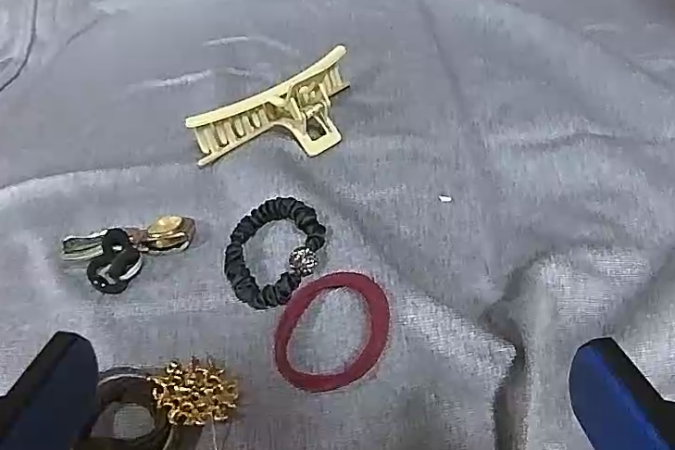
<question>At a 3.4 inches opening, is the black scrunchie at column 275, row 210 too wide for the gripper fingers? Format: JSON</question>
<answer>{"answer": false}</answer>
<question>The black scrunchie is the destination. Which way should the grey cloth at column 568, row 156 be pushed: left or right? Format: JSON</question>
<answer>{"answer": "left"}</answer>
